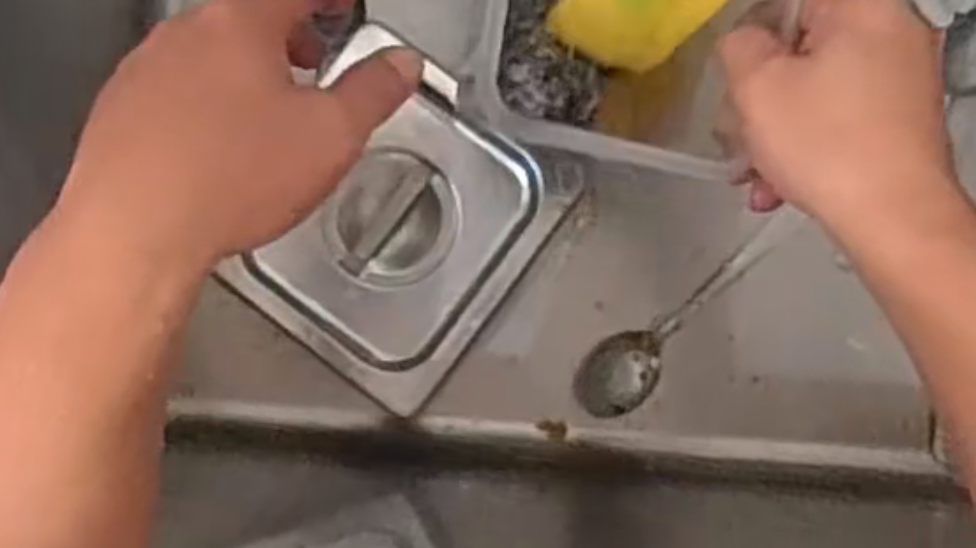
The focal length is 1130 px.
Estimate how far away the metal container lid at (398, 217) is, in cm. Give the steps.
Edge pixels: (470, 93), (283, 332)
True span ≈ 17.6 cm
Span in the image = √((470 − 283)² + (332 − 93)²) = 303 px
Distance = focal length × true span / span in the image = 1130 × 17.6 / 303 = 65.6 cm
